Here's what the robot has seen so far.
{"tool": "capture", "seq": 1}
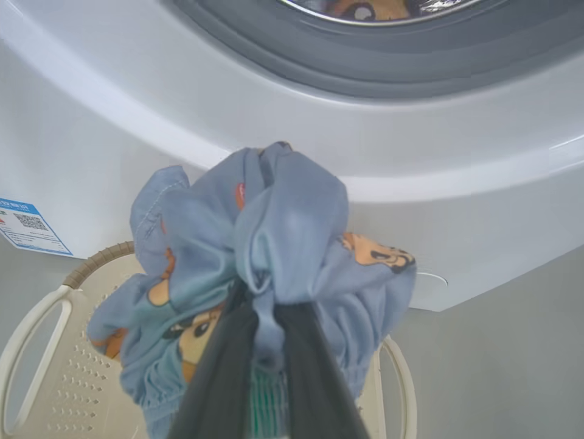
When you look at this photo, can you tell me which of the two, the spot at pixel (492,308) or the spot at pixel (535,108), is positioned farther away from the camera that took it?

The spot at pixel (492,308).

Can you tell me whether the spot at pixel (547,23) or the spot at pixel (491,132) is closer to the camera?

The spot at pixel (547,23).

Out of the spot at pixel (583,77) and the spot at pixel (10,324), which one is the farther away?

The spot at pixel (10,324).

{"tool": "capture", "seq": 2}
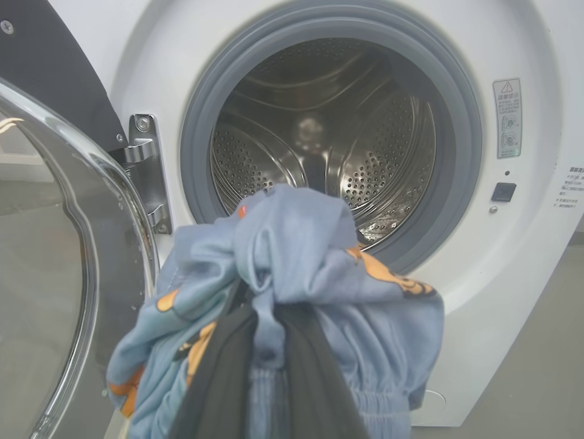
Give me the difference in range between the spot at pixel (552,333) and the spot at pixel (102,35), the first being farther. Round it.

21 inches.

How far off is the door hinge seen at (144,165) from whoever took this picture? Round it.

12 inches.

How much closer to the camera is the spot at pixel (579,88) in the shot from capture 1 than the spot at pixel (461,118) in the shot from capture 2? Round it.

5 inches.

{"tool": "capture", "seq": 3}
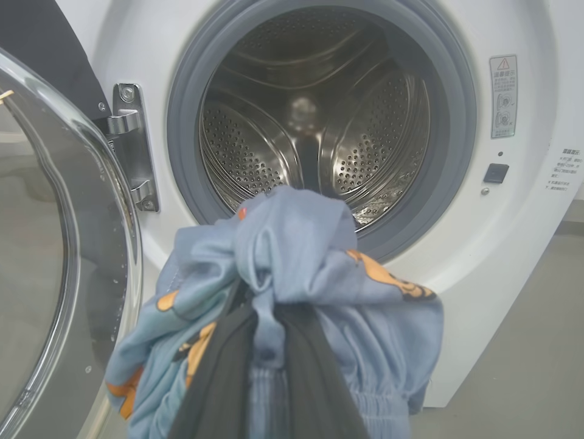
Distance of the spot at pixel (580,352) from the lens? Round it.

28 inches.

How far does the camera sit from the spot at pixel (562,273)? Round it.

38 inches.

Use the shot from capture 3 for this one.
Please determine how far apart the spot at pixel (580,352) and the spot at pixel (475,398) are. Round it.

13 inches.

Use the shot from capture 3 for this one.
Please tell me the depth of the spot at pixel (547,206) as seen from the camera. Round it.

14 inches.

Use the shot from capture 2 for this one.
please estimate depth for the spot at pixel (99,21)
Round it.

10 inches.

